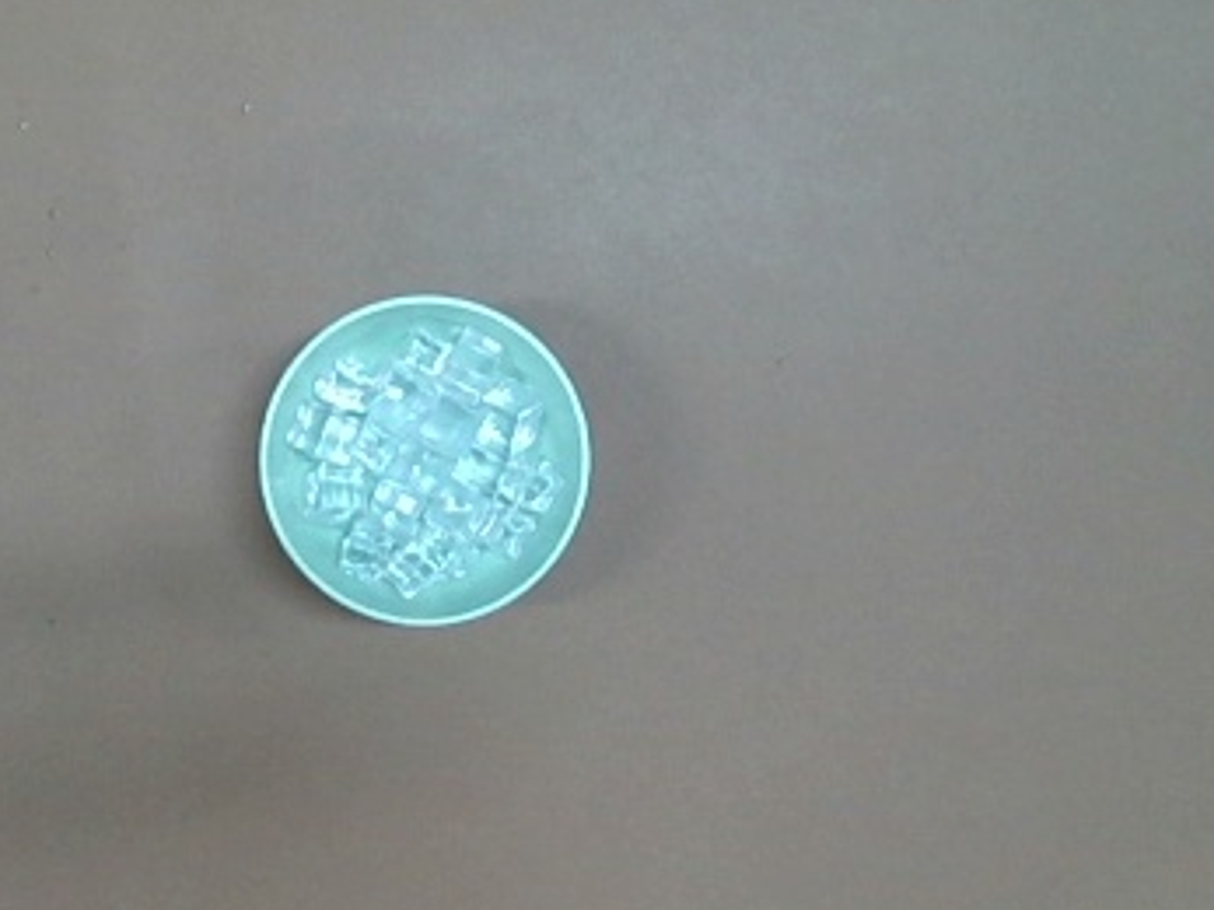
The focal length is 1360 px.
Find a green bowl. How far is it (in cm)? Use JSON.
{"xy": [425, 449], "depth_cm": 57.2}
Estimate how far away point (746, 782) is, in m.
0.63
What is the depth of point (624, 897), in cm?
64.2
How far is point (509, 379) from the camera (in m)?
0.57
